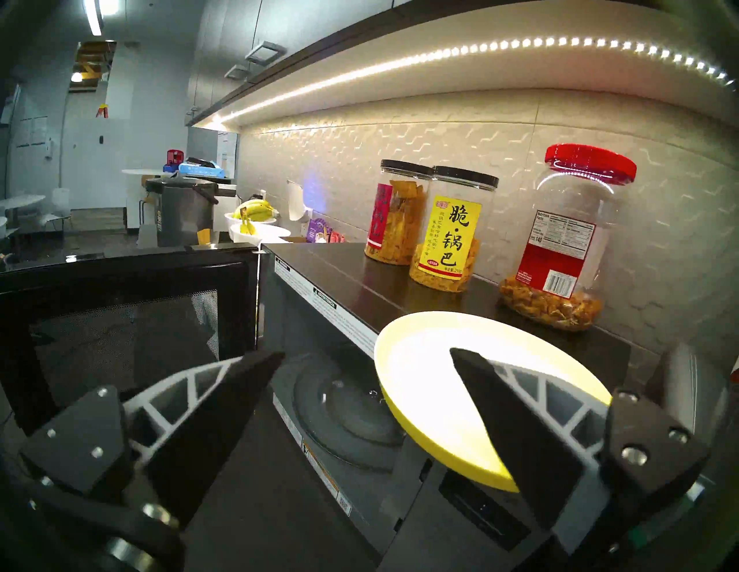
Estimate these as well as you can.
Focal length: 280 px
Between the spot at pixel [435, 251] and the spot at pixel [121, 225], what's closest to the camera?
The spot at pixel [435, 251].
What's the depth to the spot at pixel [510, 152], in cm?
About 48.7 cm.
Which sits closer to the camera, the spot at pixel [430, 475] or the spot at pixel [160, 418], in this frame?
The spot at pixel [160, 418].
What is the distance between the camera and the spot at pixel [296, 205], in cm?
About 103.5 cm.
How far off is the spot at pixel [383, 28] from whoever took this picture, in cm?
About 28.1 cm.
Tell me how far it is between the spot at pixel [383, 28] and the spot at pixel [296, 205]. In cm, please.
About 80.3 cm.
